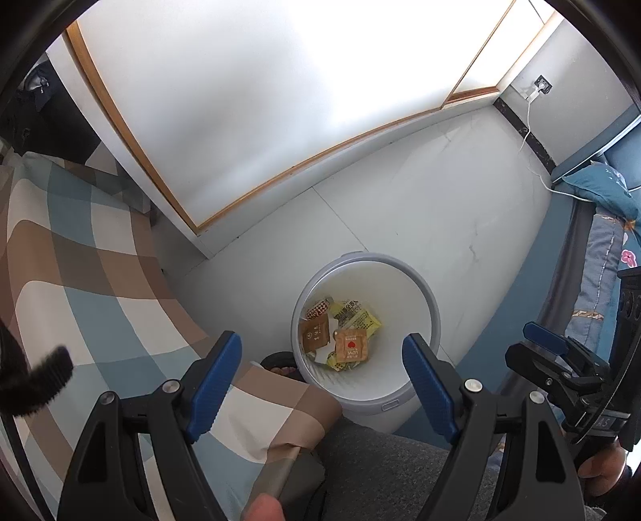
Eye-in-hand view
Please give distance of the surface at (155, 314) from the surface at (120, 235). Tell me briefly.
Somewhere around 4.2 inches.

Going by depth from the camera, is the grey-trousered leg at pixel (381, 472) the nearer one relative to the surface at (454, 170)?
yes

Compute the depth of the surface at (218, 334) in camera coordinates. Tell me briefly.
Looks like 18.8 inches.

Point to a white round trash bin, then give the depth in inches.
(424, 304), 12.7 inches

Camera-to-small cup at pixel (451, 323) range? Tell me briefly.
I don't see any small cup in this image.

